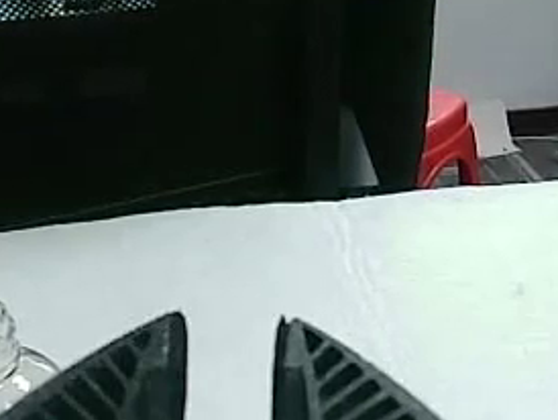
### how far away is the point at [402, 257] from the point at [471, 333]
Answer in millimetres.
73

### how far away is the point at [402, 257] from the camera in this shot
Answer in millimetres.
486

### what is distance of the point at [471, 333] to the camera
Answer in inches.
16.7

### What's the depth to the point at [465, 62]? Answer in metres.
2.221

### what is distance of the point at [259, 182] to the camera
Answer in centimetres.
70.7

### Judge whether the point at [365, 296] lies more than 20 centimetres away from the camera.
yep

